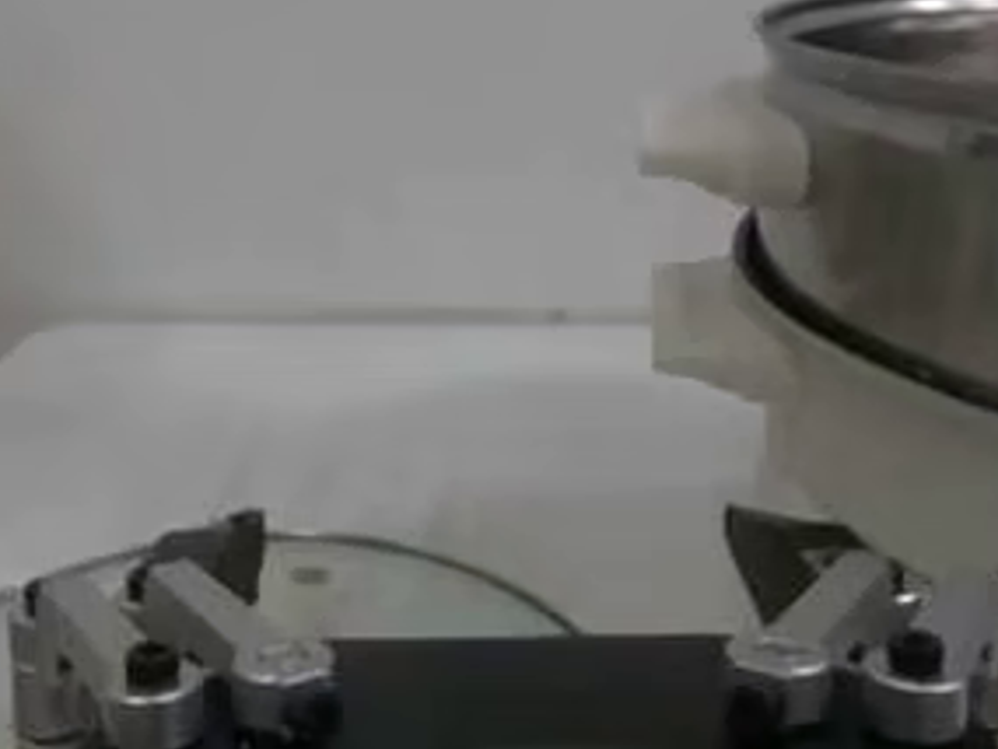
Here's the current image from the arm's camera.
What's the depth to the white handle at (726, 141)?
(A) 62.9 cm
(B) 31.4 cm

B

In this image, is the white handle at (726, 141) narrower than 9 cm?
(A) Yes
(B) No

A

